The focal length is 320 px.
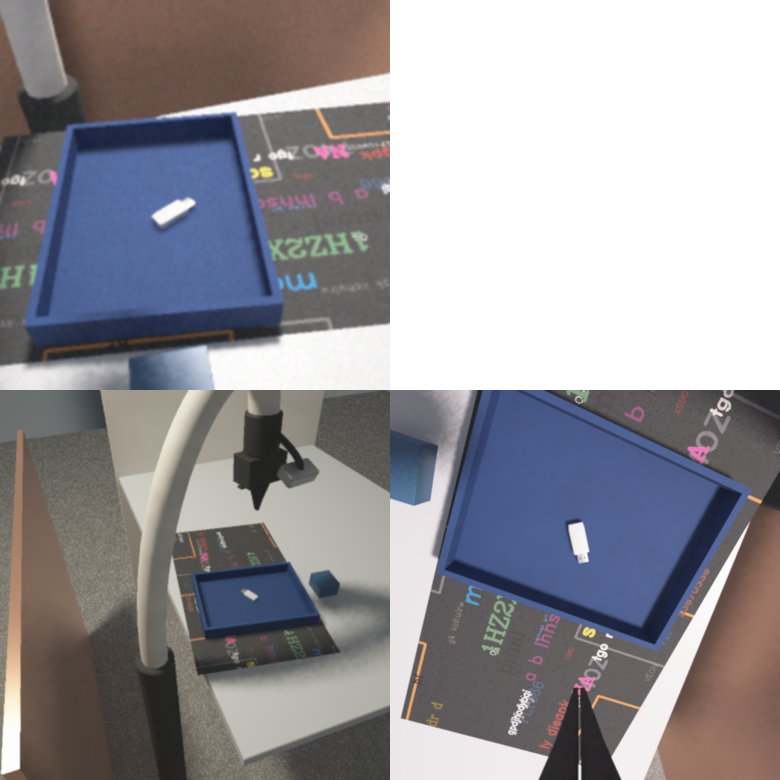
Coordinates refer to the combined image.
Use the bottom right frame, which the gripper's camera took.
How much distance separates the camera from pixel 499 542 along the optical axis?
0.382 metres

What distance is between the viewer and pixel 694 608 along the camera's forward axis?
0.425 metres

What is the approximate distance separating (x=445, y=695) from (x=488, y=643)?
4.50 inches

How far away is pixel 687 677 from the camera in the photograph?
44.67 inches

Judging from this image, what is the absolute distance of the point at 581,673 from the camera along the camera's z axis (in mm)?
460

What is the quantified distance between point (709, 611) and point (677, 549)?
0.104 meters

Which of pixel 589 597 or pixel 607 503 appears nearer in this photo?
pixel 607 503

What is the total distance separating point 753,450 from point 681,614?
0.211 m

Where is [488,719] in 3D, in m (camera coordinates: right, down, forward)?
(-0.150, 0.208, 0.489)

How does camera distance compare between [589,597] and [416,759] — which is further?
[416,759]

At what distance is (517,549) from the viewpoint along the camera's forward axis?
38.5 centimetres

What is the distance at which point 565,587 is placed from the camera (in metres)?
0.406

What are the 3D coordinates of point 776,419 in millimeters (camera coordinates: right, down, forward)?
(205, -178, 341)

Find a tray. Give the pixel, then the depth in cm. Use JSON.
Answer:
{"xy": [598, 486], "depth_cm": 36.0}

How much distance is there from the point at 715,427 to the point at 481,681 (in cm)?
44.3

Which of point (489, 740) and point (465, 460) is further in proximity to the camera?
point (489, 740)

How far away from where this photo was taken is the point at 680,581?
15.72 inches

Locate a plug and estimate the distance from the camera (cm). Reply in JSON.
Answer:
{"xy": [578, 541], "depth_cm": 37.4}

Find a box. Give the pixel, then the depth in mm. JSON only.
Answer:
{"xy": [410, 469], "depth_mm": 312}

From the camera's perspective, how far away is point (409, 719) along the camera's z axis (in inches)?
19.12
